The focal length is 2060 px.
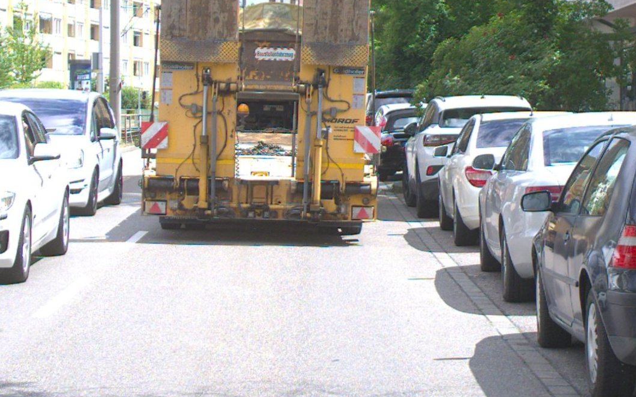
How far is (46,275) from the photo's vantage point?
17015 mm

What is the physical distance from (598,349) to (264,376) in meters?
1.91

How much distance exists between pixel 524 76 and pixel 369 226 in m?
12.0

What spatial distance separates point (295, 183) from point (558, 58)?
1279 cm

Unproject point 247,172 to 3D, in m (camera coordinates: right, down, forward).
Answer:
(-0.74, -0.26, 21.63)

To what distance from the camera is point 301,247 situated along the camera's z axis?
72.0 feet

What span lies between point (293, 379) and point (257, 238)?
11.6m

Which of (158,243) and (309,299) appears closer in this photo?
(309,299)

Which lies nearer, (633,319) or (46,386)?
(633,319)

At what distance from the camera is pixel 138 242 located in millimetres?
22041

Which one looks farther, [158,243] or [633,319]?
[158,243]

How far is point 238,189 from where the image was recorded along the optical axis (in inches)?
856

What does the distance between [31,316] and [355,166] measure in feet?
24.9

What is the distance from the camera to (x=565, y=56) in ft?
108

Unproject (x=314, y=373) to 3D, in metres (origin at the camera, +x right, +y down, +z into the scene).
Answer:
(-0.02, 1.03, 12.21)

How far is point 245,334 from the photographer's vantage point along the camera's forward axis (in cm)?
1393

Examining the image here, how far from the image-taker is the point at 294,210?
21728 mm

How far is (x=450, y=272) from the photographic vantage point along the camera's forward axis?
1936 centimetres

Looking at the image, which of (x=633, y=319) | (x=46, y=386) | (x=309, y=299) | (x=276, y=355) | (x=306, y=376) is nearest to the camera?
(x=633, y=319)

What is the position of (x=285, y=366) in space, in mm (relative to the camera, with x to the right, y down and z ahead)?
(-193, 998, 12412)

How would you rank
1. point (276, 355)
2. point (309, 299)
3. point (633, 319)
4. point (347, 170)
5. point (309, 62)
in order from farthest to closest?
point (309, 62), point (347, 170), point (309, 299), point (276, 355), point (633, 319)

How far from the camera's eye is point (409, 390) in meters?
11.4

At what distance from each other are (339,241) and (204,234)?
5.10 feet
